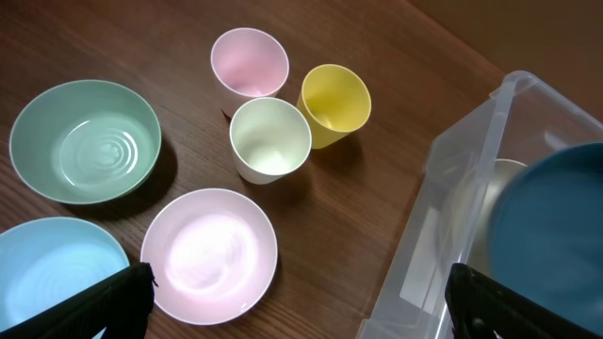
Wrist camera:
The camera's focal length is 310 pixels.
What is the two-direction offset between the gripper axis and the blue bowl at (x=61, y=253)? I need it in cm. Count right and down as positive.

[-22.1, 12.0]

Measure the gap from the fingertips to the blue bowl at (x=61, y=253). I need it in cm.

29.0

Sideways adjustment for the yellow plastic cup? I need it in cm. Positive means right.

3.8

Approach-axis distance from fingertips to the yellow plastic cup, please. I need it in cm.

29.7

